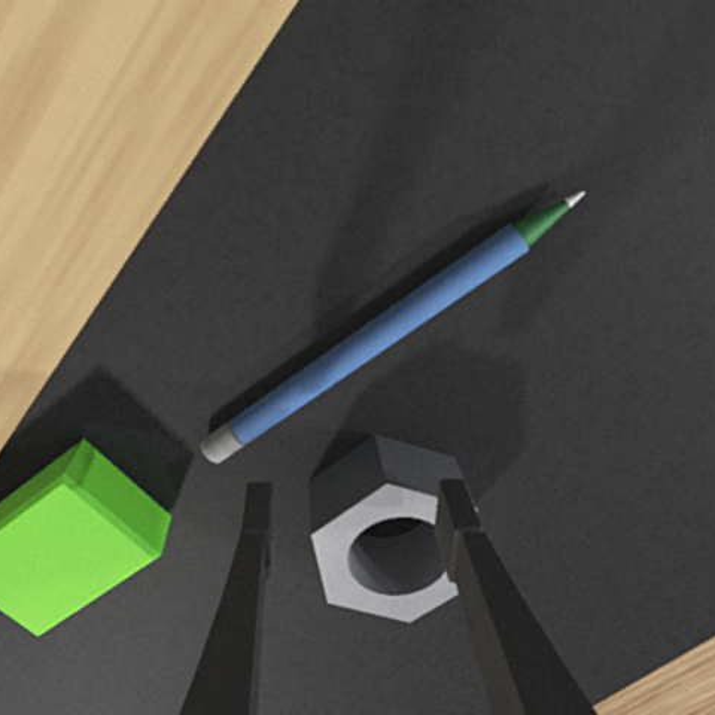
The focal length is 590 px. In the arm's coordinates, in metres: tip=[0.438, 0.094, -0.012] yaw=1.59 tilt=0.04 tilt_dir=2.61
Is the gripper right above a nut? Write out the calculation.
Nut: pixel (368, 498)
Where the gripper would land: (343, 438)
Offset right in the image ≈ 0.004 m
Offset up in the image ≈ -0.003 m
Image right, in the arm's axes = (cos(yaw), sin(yaw)) = (cos(1.59), sin(1.59)) = (-0.019, 1.000)
Image up, in the arm's axes = (-sin(yaw), cos(yaw)) = (-1.000, -0.019)
Move = offset right * image right + offset up * image up = 0.004 * (-0.019, 1.000) + (-0.003) * (-1.000, -0.019) = (0.003, 0.004) m
Goal = tip + move = (0.438, 0.094) + (0.003, 0.004) = (0.441, 0.098) m
Length of the move = sqrt(0.003^2 + 0.004^2) = 0.005 m
Lined up (within 0.02 m)? 0.005 < 0.02, so yes
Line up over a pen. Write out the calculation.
Pen: pixel (385, 329)
Where the gripper would land: (343, 438)
Offset right in the image ≈ 0.008 m
Offset up in the image ≈ 0.032 m
Image right, in the arm's axes = (cos(yaw), sin(yaw)) = (cos(1.59), sin(1.59)) = (-0.019, 1.000)
Image up, in the arm's axes = (-sin(yaw), cos(yaw)) = (-1.000, -0.019)
Move = offset right * image right + offset up * image up = 0.008 * (-0.019, 1.000) + 0.032 * (-1.000, -0.019) = (-0.032, 0.007) m
Goal = tip + move = (0.438, 0.094) + (-0.032, 0.007) = (0.406, 0.101) m
Length of the move = sqrt((-0.032)^2 + 0.007^2) = 0.033 m
Lined up before the move (within 0.02 m)? 0.033 >= 0.02, so no
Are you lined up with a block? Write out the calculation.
Block: pixel (60, 539)
Where the gripper would land: (343, 438)
Offset right in the image ≈ -0.070 m
Offset up in the image ≈ -0.016 m
Image right, in the arm's axes = (cos(yaw), sin(yaw)) = (cos(1.59), sin(1.59)) = (-0.019, 1.000)
Image up, in the arm's axes = (-sin(yaw), cos(yaw)) = (-1.000, -0.019)
Move = offset right * image right + offset up * image up = -0.070 * (-0.019, 1.000) + (-0.016) * (-1.000, -0.019) = (0.017, -0.070) m
Goal = tip + move = (0.438, 0.094) + (0.017, -0.070) = (0.455, 0.024) m
Length of the move = sqrt(0.017^2 + (-0.070)^2) = 0.072 m
Lined up (within 0.02 m)? 0.072 >= 0.02, so no
